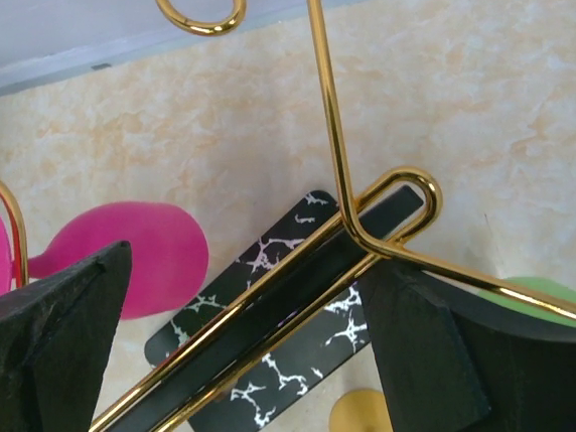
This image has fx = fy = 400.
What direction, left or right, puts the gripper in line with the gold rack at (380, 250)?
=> right
